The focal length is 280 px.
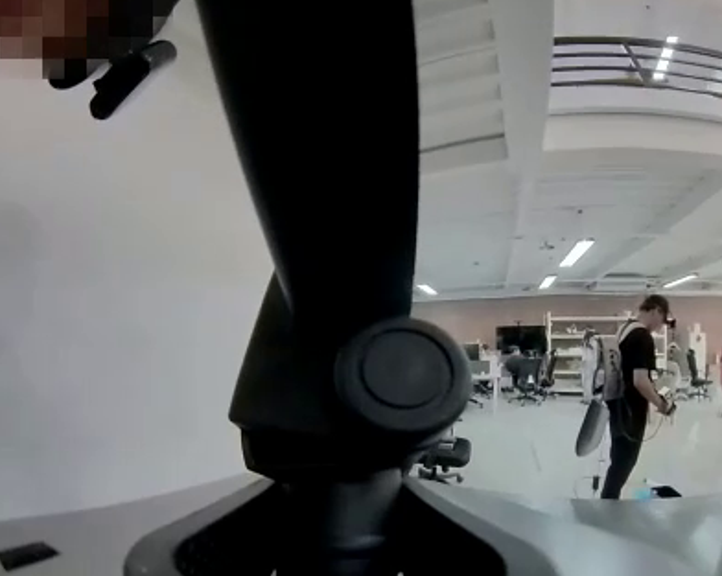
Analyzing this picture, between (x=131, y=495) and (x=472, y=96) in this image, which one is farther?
(x=472, y=96)

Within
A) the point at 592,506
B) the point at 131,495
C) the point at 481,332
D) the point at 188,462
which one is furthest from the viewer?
the point at 481,332

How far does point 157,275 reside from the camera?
0.743 meters

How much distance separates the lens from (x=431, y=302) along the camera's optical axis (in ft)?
18.923

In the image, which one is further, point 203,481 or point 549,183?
point 549,183

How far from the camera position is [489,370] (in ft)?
12.726

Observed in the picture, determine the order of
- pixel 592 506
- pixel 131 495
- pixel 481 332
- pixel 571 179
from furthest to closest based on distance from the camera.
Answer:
pixel 481 332
pixel 571 179
pixel 592 506
pixel 131 495

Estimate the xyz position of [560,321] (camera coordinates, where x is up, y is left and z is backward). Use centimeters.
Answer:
(-49.3, -380.5, -467.3)

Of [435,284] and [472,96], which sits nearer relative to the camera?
[472,96]

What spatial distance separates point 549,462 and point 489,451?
0.659 metres

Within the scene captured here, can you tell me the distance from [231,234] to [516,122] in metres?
1.740

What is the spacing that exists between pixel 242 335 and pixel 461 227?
305.4 centimetres

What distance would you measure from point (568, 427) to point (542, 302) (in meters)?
2.588

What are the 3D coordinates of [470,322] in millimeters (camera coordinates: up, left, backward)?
(-653, -2200, -5372)

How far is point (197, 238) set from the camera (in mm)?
891

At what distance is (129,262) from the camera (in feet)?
2.198

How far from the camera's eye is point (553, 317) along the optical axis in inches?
188.57

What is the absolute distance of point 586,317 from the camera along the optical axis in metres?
4.461

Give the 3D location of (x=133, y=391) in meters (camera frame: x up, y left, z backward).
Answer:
(-0.264, 0.646, -0.615)

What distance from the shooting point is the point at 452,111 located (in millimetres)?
1701

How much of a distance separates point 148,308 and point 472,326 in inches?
216.26

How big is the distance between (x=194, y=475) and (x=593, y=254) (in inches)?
204.17

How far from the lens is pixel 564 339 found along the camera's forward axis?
4555 millimetres
